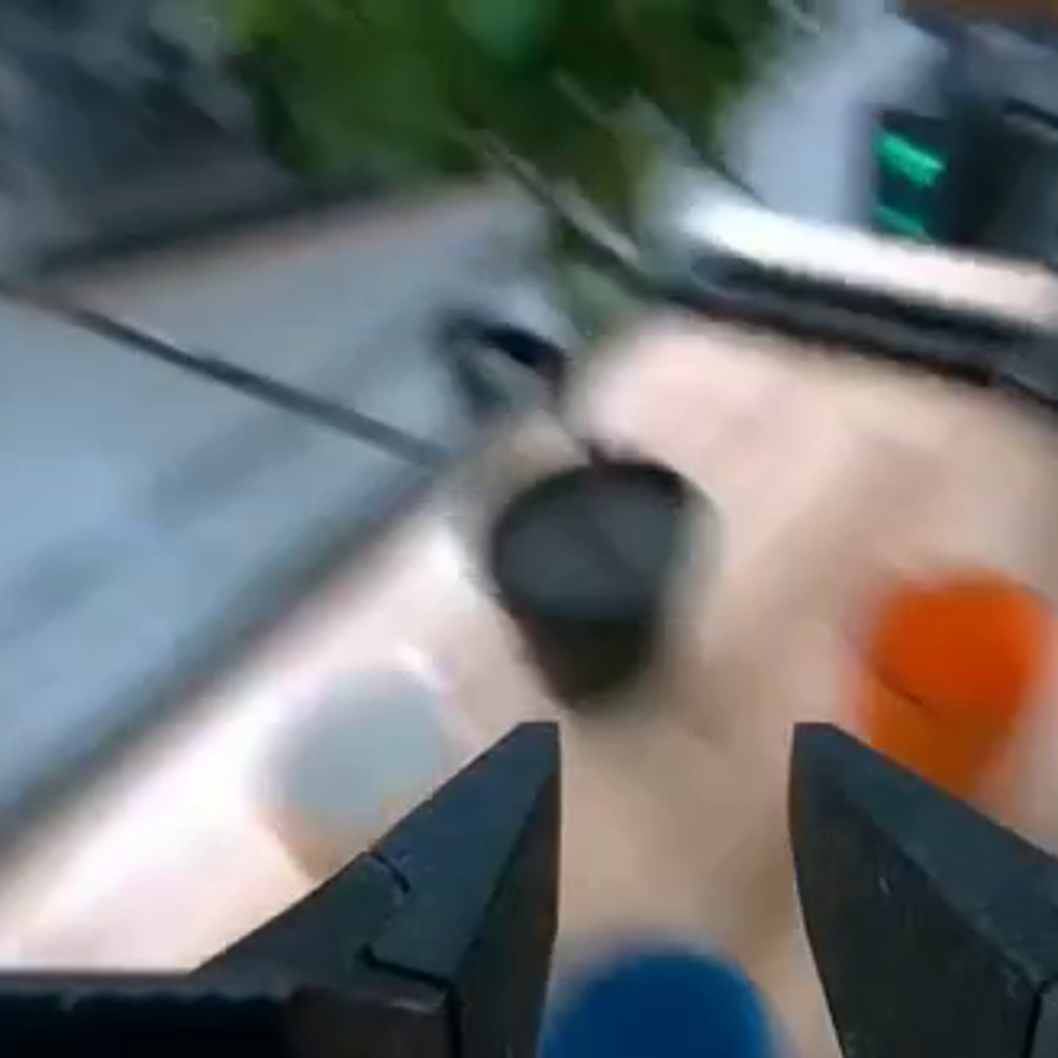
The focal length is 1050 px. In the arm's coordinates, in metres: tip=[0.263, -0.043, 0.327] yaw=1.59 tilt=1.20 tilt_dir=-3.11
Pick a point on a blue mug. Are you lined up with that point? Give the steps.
Blue mug: pixel (653, 1049)
Where the gripper would land, going straight down: below the image
Error right in the image ≈ -0.006 m
Error up in the image ≈ 0.112 m
Image right, in the arm's axes = (cos(yaw), sin(yaw)) = (cos(1.59), sin(1.59)) = (-0.019, 1.000)
Image up, in the arm's axes = (-sin(yaw), cos(yaw)) = (-1.000, -0.019)
Move = error right * image right + error up * image up = -0.006 * (-0.019, 1.000) + 0.112 * (-1.000, -0.019) = (-0.112, -0.008) m
Goal = tip + move = (0.263, -0.043) + (-0.112, -0.008) = (0.151, -0.051) m
Distance to move = sqrt((-0.112)^2 + (-0.008)^2) = 0.112 m
Lined up (within 0.02 m)? 0.112 >= 0.02, so no
